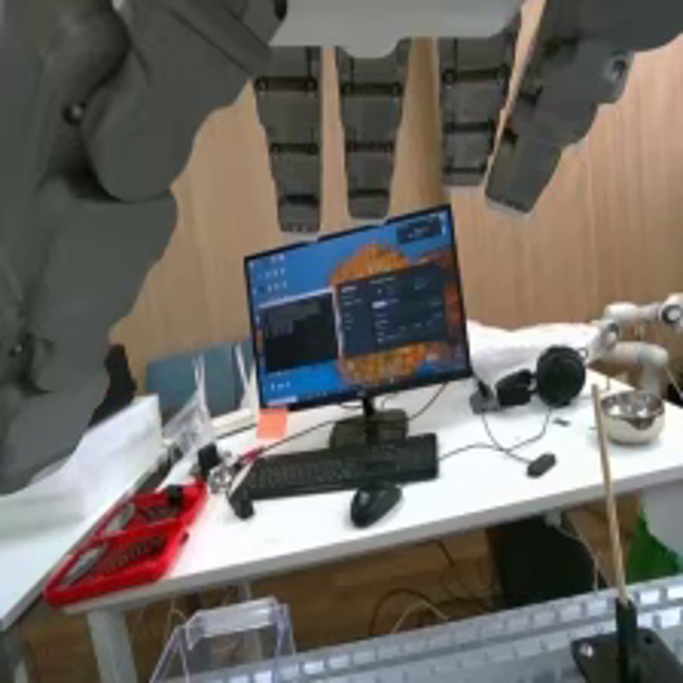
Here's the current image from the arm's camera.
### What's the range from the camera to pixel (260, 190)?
105.9 inches.

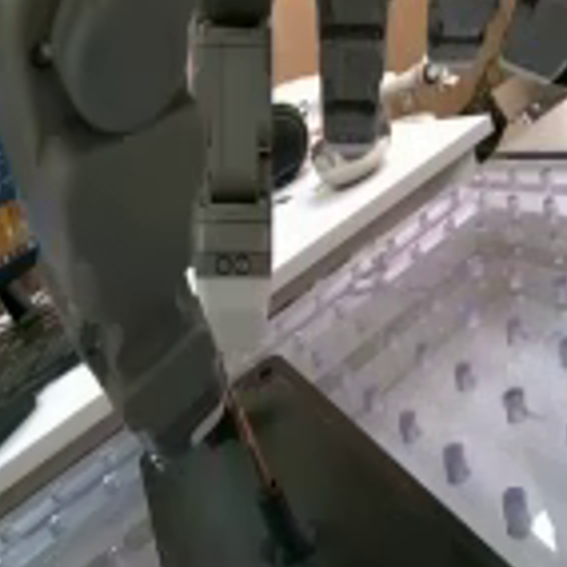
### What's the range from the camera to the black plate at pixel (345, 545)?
5.6 inches.

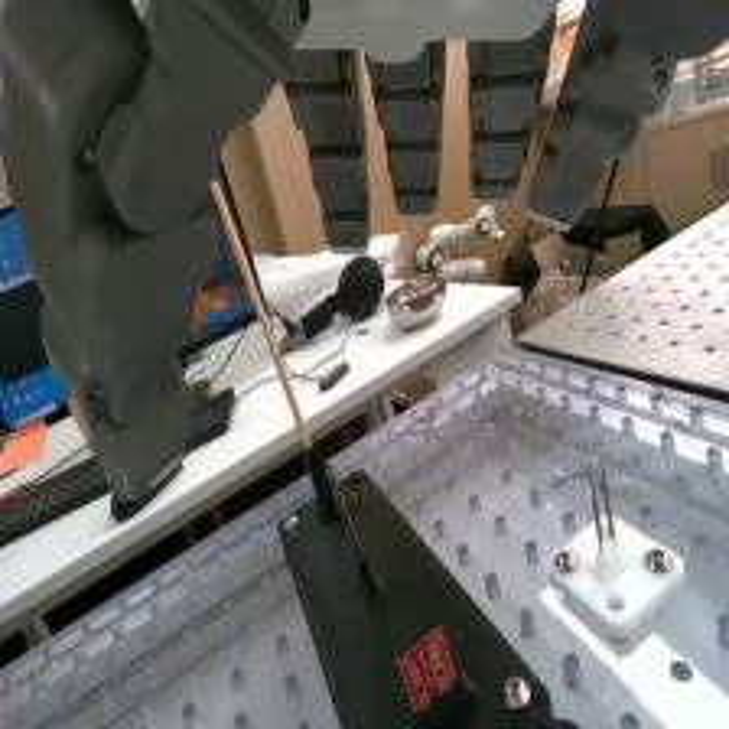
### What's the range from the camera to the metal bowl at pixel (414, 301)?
31.2 inches.

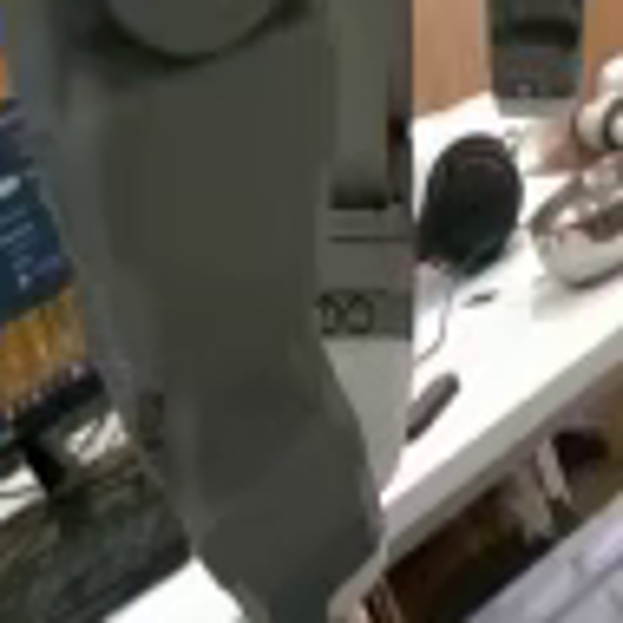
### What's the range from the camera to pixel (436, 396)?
26.4 inches.

